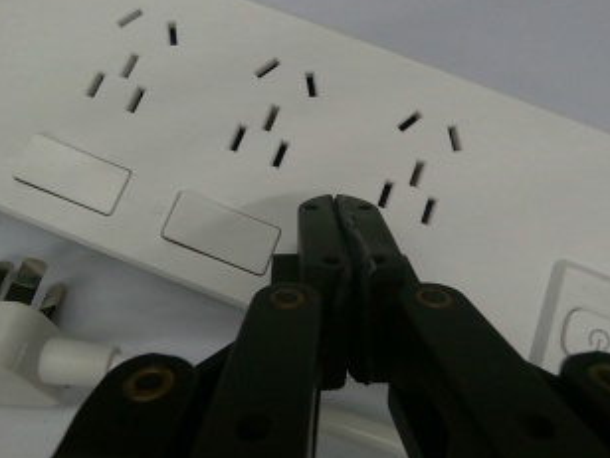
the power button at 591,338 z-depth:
11.1 centimeters.
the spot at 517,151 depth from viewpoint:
12.2 centimeters.
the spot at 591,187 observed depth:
12.1 centimeters.
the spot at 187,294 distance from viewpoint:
13.5 centimeters.
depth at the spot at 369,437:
11.1 centimeters.
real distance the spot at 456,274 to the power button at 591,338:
3.8 centimeters.
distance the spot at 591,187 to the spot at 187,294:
12.3 centimeters.
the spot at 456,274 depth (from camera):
11.5 centimeters.
